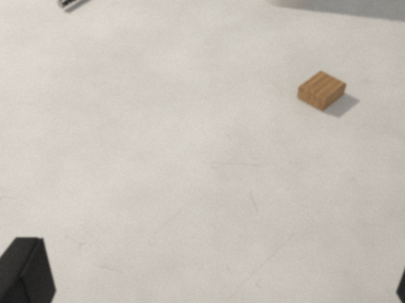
How far is the block beyond where the jaws currently end, along the gripper axis in mm? No need to be exact.
168 millimeters
The gripper needs to line up with the block; what side-to-side move does that take in mm? No need to be exact.
Right 72 millimeters
